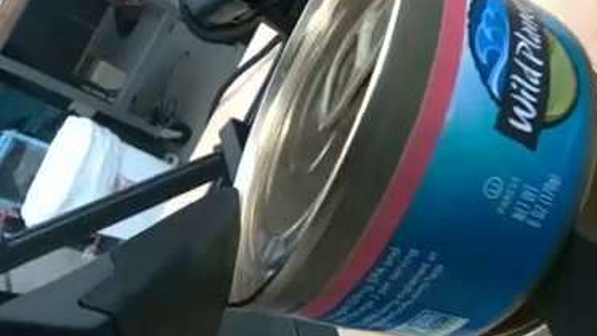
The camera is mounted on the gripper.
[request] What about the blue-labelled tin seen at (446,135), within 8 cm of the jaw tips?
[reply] yes
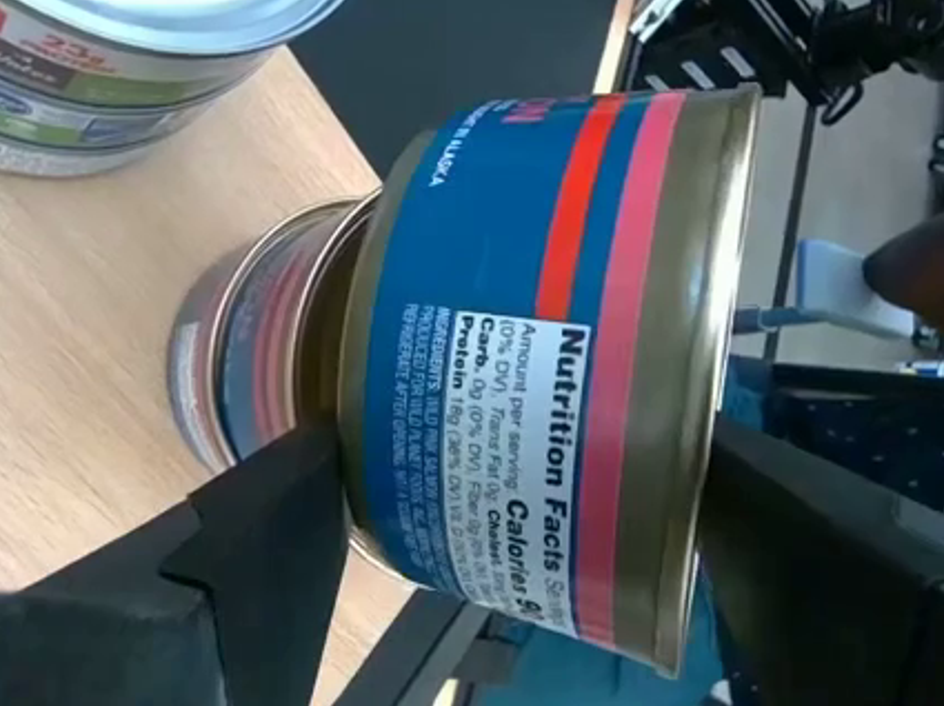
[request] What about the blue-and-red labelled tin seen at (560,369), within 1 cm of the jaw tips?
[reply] no
